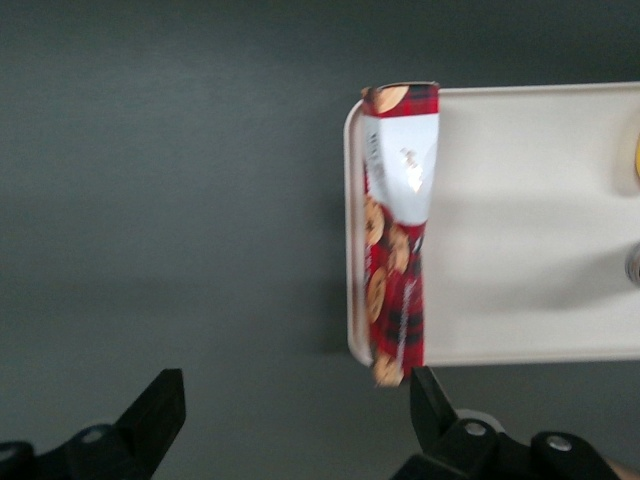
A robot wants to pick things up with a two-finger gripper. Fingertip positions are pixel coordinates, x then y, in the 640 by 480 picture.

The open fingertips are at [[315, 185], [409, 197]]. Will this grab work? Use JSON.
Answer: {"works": false, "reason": "finger_hits_object"}

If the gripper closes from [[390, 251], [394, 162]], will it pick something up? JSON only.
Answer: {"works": false, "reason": "too_narrow"}

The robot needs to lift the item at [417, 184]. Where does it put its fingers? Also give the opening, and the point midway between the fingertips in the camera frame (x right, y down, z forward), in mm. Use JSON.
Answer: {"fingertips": [[355, 241], [428, 240]], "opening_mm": 62, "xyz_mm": [59, -3, 328]}

